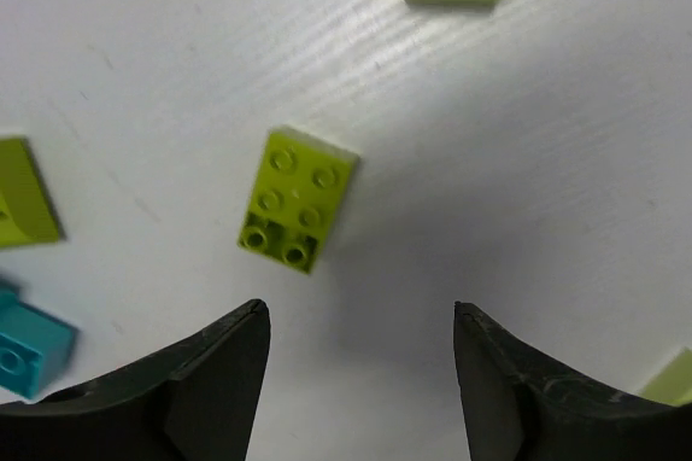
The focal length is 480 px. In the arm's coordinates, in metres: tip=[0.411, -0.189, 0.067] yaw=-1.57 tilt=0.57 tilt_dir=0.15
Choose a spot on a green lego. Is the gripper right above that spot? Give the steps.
Green lego: pixel (304, 175)
Going straight down, the gripper lands at: (376, 259)
Offset right in the image ≈ -0.024 m
Offset up in the image ≈ 0.038 m
Image right, in the arm's axes = (cos(yaw), sin(yaw)) = (cos(-1.57), sin(-1.57)) = (0.001, -1.000)
Image up, in the arm's axes = (-sin(yaw), cos(yaw)) = (1.000, 0.001)
Move = offset right * image right + offset up * image up = -0.024 * (0.001, -1.000) + 0.038 * (1.000, 0.001) = (0.038, 0.024) m
Goal = tip + move = (0.411, -0.189) + (0.038, 0.024) = (0.449, -0.165) m
Length of the move = sqrt(0.038^2 + 0.024^2) = 0.045 m
Lined up (within 0.02 m)? 0.045 >= 0.02, so no
